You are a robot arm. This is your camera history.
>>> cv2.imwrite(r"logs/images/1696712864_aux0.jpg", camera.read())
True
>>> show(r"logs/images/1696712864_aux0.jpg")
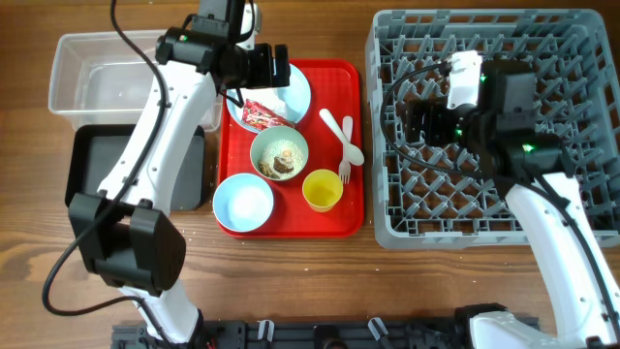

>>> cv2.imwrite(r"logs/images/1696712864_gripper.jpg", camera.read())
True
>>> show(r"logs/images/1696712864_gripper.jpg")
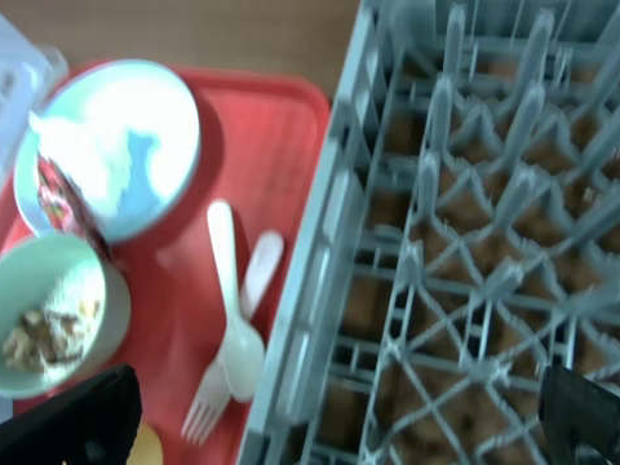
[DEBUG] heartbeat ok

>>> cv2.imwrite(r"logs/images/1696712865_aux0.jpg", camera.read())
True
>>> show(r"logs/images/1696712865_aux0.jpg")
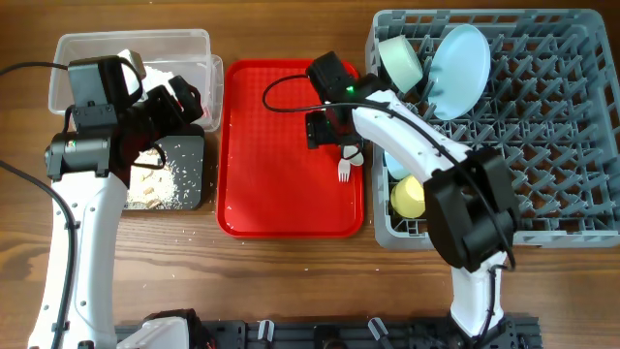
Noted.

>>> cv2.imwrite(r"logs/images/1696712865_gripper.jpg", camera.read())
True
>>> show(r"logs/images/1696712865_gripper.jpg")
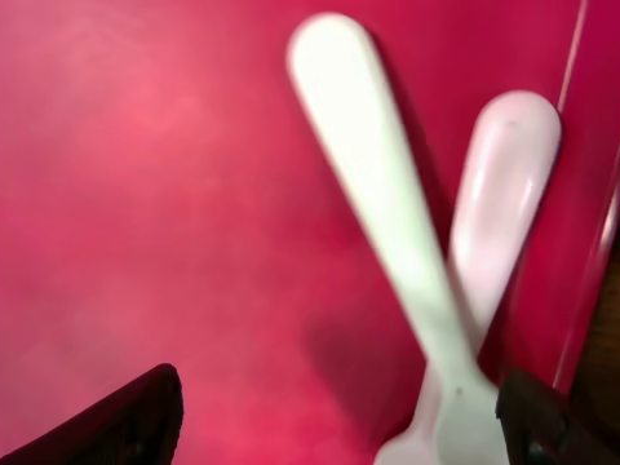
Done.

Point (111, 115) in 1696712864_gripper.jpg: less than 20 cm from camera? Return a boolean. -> False
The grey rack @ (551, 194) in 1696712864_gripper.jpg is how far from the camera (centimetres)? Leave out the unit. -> 27.8
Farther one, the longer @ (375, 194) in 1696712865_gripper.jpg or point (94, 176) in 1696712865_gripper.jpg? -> point (94, 176) in 1696712865_gripper.jpg
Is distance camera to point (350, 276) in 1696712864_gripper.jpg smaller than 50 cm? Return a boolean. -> True
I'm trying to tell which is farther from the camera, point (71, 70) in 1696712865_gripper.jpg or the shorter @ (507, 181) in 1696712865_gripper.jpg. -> point (71, 70) in 1696712865_gripper.jpg
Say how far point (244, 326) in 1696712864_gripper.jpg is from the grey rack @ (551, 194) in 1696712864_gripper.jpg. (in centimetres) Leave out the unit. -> 23.4
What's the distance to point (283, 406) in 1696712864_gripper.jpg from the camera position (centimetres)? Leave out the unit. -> 23.8
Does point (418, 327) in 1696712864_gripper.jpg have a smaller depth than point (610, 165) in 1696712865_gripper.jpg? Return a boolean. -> False
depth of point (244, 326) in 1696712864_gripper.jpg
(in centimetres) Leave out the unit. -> 30.6
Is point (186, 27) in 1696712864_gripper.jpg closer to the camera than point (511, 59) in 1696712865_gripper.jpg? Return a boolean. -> False
